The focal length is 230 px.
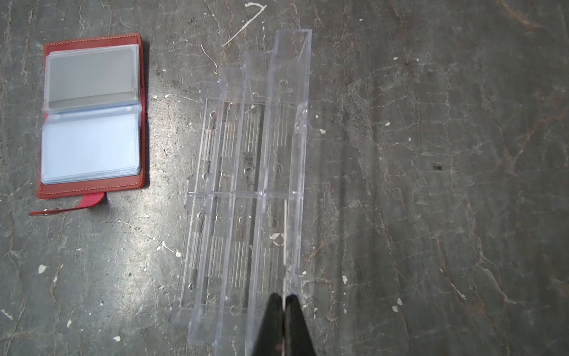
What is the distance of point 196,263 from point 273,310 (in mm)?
166

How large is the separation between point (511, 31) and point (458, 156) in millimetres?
154

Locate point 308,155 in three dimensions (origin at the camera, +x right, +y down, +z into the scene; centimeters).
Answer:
(2.4, -2.1, 23.7)

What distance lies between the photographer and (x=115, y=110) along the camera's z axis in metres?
0.233

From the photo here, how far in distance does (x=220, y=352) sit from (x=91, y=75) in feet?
0.942

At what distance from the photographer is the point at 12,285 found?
220 millimetres

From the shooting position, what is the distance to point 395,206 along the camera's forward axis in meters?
0.230

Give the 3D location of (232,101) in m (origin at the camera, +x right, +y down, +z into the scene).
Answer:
(-0.056, -0.077, 0.246)

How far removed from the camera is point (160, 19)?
10.29 inches

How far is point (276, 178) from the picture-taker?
0.234 m

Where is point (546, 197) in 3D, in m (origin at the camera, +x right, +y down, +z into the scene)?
(0.261, 0.018, 0.231)

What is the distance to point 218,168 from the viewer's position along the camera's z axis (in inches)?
9.27

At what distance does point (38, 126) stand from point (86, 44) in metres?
0.097

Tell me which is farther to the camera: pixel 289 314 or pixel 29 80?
pixel 29 80

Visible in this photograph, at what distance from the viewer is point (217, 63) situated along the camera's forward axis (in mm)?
253

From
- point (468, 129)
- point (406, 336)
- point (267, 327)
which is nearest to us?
point (267, 327)

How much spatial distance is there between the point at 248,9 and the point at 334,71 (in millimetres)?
121

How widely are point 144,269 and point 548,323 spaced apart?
37.9 centimetres

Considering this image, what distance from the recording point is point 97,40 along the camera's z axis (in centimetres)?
24.6

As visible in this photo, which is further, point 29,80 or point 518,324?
point 29,80

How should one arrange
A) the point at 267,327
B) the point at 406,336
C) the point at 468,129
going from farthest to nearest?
the point at 468,129, the point at 406,336, the point at 267,327

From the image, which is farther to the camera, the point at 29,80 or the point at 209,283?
the point at 29,80

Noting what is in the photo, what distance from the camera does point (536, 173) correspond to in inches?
9.22
